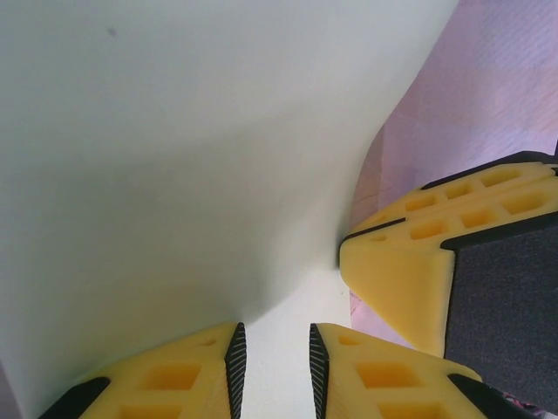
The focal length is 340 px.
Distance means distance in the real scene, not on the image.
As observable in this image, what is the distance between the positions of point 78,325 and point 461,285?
3.41 inches

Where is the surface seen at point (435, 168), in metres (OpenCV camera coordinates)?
(0.072, -0.019, 0.151)

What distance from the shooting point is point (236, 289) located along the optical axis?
8.9cm

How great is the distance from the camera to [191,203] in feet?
0.243

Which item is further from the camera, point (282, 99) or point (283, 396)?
point (283, 396)

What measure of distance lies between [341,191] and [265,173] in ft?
0.109

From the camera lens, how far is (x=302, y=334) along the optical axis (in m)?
0.115

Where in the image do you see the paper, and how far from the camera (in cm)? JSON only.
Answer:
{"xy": [174, 157], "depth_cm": 6.9}

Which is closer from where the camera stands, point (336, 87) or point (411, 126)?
point (336, 87)

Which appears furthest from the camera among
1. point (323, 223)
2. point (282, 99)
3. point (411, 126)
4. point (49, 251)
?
point (411, 126)

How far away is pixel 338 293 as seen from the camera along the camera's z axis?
12.4cm

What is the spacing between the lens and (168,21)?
0.201 ft

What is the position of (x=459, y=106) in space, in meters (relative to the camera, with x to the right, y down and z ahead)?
(0.083, -0.047, 0.151)

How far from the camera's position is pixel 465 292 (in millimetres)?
85

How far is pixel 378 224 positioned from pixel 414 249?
2.5 centimetres

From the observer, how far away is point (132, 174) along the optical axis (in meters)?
0.064

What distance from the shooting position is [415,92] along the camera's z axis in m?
0.123

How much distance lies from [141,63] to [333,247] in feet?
0.258
